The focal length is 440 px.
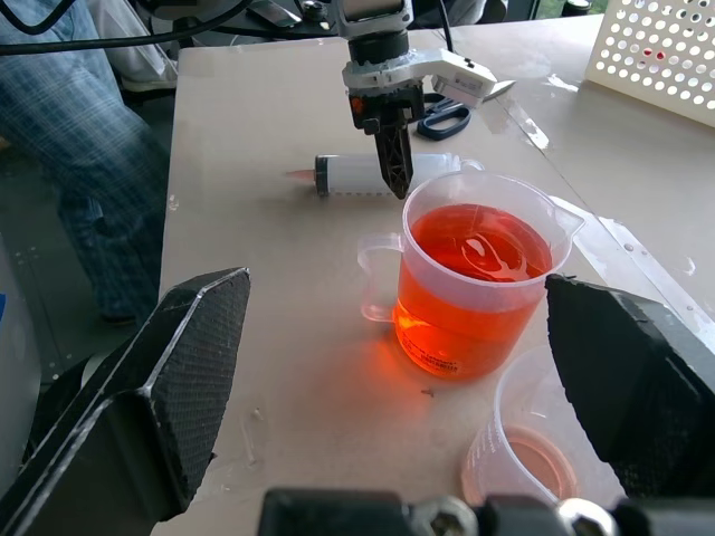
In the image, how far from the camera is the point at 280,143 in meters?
0.452

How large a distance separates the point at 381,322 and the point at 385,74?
174mm

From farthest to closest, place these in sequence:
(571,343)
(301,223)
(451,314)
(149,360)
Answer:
(301,223) → (451,314) → (571,343) → (149,360)

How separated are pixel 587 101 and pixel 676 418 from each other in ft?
1.756

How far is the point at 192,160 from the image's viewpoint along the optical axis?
1.447 ft

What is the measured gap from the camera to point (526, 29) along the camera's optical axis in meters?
0.639

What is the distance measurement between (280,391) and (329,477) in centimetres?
6.0

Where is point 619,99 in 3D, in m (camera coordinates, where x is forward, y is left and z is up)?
(0.498, -0.303, 0.194)

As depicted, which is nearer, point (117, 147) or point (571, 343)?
point (571, 343)

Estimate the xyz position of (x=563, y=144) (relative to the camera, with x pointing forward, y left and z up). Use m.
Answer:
(0.445, -0.214, 0.127)

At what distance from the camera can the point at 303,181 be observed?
40.9cm

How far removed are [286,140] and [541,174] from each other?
0.831 feet

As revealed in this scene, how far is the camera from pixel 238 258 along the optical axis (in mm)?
348

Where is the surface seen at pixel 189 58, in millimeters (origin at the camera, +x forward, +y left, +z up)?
(608, 227, 294)

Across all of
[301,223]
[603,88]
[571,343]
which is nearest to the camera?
[571,343]

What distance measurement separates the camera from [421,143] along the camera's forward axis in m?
0.449

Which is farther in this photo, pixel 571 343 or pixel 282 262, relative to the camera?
pixel 282 262

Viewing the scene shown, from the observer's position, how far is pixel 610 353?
2.99 inches

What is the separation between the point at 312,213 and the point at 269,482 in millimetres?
215

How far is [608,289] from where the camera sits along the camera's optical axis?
80 mm

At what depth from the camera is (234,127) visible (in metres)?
0.476

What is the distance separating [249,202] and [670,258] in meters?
0.344

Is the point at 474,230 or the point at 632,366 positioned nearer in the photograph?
the point at 632,366
